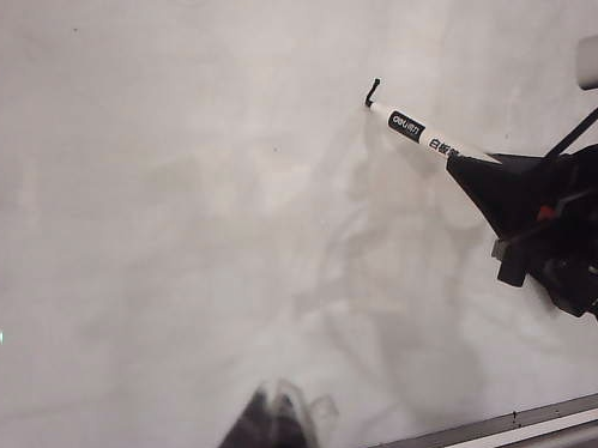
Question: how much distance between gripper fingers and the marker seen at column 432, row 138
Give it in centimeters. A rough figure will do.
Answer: 30

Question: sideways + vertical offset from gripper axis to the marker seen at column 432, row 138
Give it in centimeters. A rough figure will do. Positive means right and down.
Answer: 8, 7

